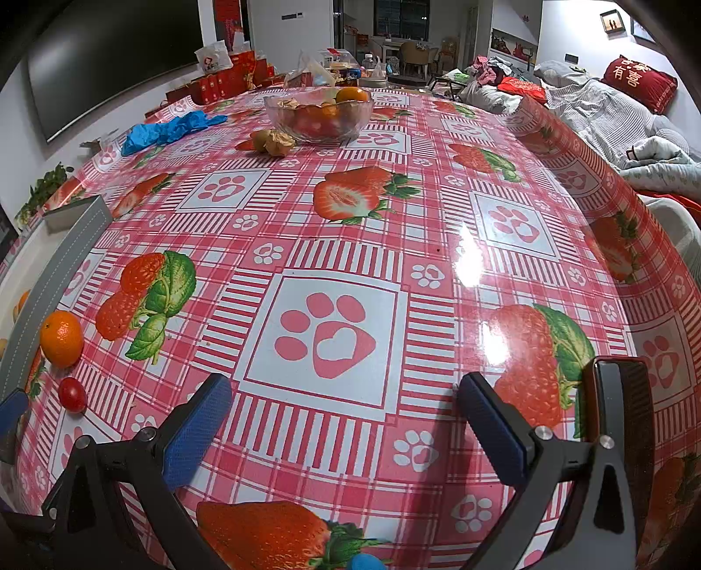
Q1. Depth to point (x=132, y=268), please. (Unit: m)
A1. Roughly 0.16 meters.

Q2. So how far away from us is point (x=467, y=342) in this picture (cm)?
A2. About 12 centimeters.

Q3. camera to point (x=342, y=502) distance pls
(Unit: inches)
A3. 3 inches, roughly.

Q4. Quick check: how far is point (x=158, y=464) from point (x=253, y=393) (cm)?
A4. ~6 centimeters

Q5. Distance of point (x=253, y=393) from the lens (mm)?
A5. I'd say 112 millimeters.

